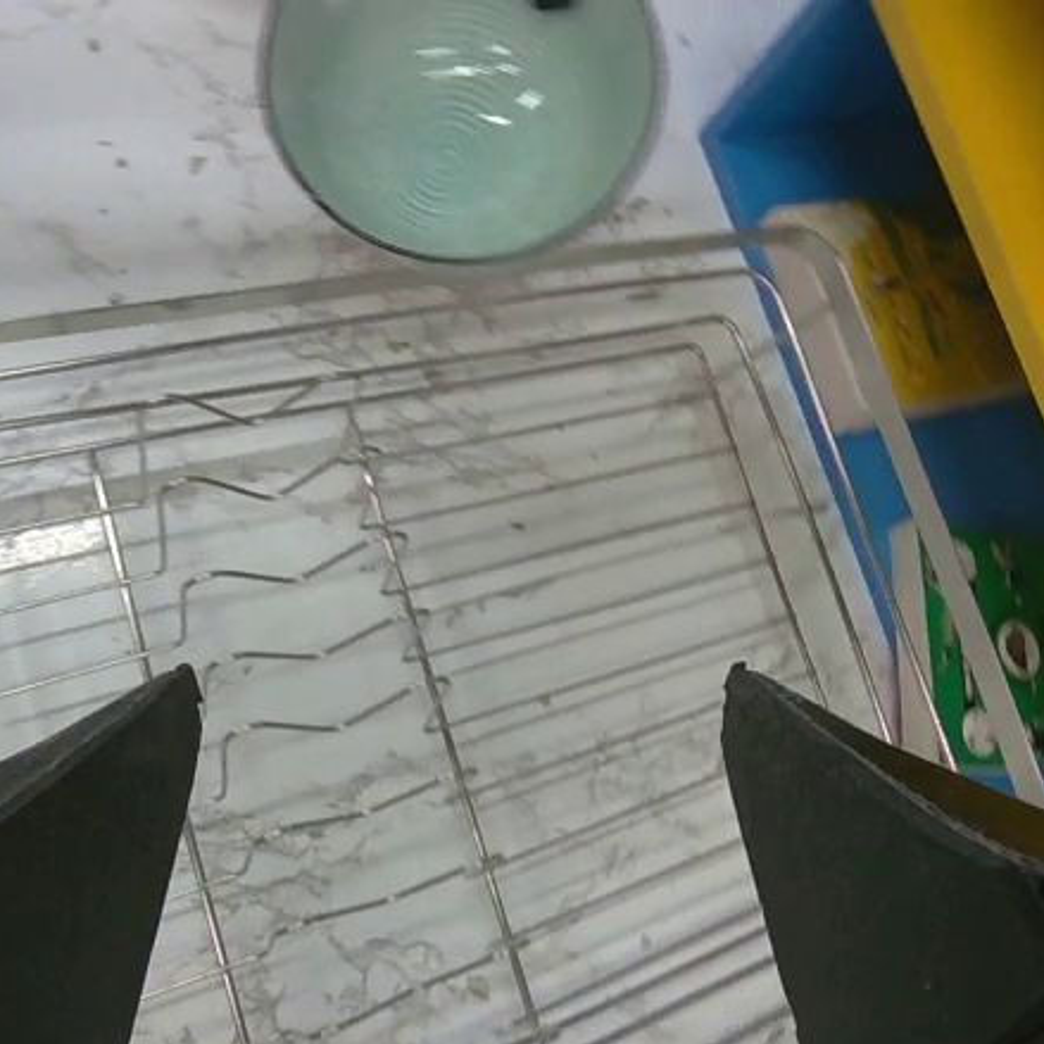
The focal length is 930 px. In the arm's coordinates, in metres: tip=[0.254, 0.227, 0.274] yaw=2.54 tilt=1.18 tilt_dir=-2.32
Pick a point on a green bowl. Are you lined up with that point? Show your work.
Green bowl: pixel (462, 108)
Going straight down, the gripper lands at: (254, 794)
Offset right in the picture ≈ 0.034 m
Offset up in the picture ≈ 0.212 m
Picture right, in the arm's axes = (cos(yaw), sin(yaw)) = (cos(2.54), sin(2.54)) = (-0.824, 0.566)
Picture up, in the arm's axes = (-sin(yaw), cos(yaw)) = (-0.566, -0.824)
Move = offset right * picture right + offset up * picture up = 0.034 * (-0.824, 0.566) + 0.212 * (-0.566, -0.824) = (-0.148, -0.155) m
Target = tip + move = (0.254, 0.227) + (-0.148, -0.155) = (0.106, 0.072) m
Length of the move = sqrt((-0.148)^2 + (-0.155)^2) = 0.214 m
Lined up (within 0.02 m)? 0.214 >= 0.02, so no
